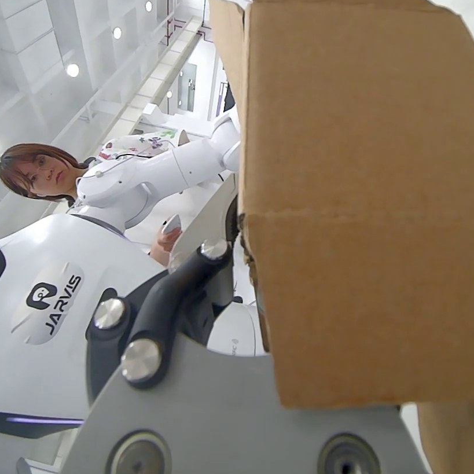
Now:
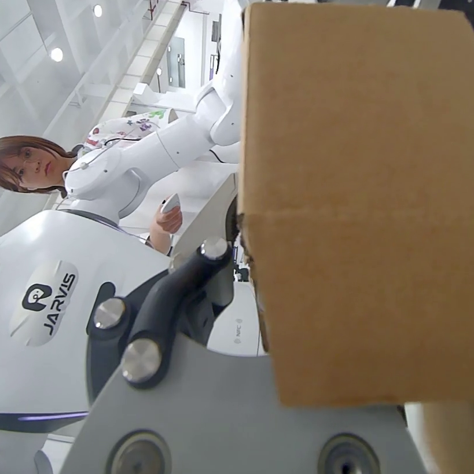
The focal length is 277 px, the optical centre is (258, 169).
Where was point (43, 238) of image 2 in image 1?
[52, 239]
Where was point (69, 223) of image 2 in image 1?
[78, 227]
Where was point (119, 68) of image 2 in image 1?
[131, 88]
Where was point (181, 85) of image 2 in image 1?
[189, 108]
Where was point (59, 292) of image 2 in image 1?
[64, 293]
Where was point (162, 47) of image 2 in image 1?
[175, 72]
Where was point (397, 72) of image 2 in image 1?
moved
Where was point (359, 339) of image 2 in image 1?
moved
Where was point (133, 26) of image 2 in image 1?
[149, 49]
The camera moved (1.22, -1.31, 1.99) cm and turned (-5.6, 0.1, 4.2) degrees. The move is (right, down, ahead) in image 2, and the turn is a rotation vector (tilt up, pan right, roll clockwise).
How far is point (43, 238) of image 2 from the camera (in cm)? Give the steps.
Same point in image 1: (52, 239)
Lens distortion: too large to triangulate
Estimated depth ≈ 38.6 cm
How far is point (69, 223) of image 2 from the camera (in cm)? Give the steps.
Same point in image 1: (78, 227)
Lens distortion: too large to triangulate
Estimated depth ≈ 41.6 cm
